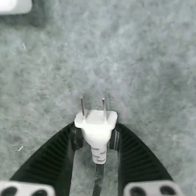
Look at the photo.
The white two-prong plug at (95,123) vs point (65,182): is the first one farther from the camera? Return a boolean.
true

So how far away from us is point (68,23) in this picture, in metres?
0.093 m

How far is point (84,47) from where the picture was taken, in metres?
0.098 m

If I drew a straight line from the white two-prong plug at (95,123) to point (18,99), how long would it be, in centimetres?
4.7 cm

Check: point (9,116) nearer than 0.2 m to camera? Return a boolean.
true

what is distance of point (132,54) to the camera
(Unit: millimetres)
99 mm

